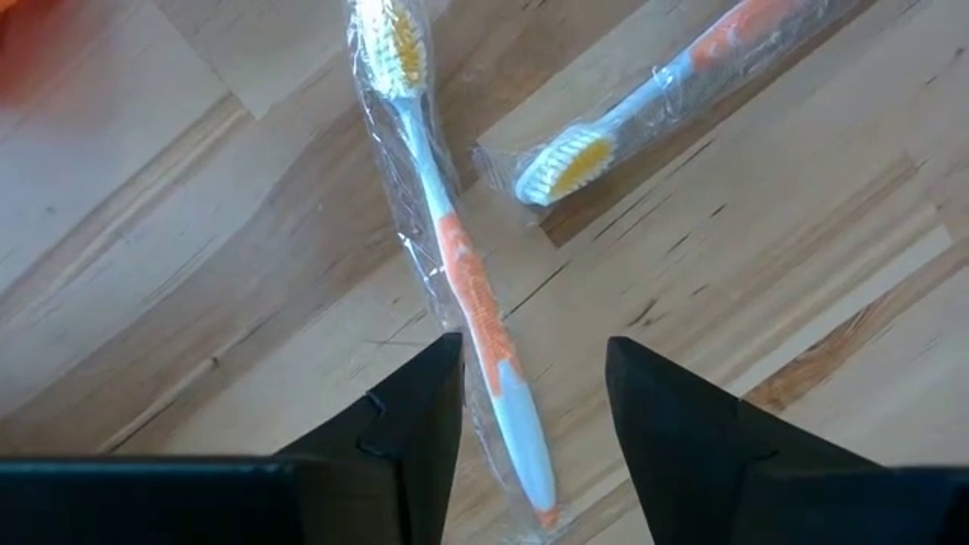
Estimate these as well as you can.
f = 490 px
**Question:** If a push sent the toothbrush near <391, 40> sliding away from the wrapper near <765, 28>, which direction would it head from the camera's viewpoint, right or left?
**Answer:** left

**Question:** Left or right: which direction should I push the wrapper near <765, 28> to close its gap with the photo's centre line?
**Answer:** left

